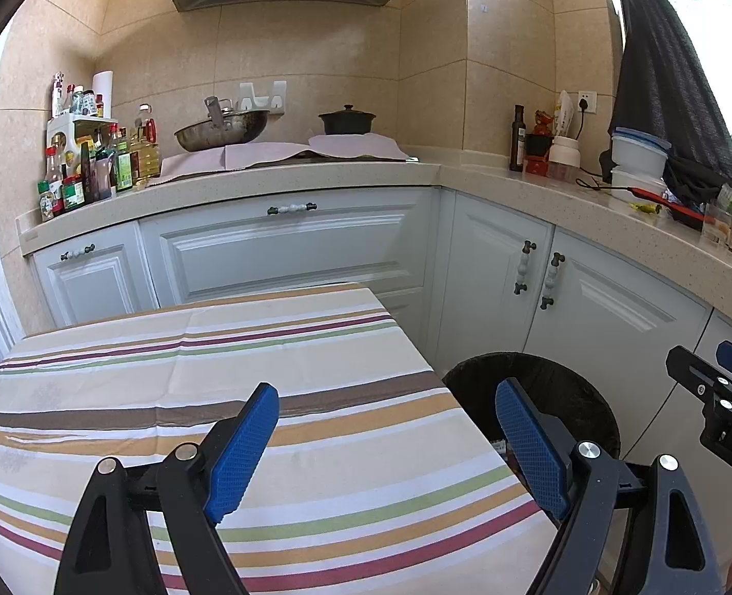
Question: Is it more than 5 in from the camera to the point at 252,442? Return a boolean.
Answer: False

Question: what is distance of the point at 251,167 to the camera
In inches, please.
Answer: 26.7 in.

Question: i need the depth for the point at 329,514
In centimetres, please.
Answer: 18.7 cm.

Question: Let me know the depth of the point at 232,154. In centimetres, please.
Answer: 71.0 cm.

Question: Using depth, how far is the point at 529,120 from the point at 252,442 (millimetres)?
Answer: 1195 mm.

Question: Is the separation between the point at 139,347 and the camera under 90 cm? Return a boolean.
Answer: True

